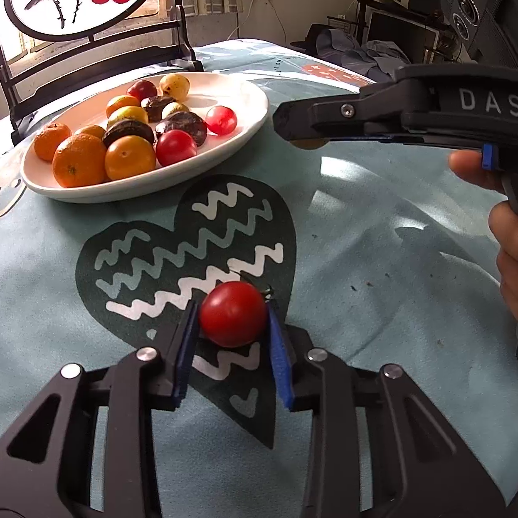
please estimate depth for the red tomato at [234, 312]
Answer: roughly 10.3 centimeters
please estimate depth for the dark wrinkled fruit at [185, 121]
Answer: roughly 19.6 centimeters
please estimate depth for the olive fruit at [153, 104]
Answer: roughly 23.2 centimeters
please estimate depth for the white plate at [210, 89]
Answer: roughly 28.4 centimeters
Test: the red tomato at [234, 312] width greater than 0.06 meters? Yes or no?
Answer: no
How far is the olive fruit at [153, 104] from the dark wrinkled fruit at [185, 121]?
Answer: roughly 7.2 centimeters
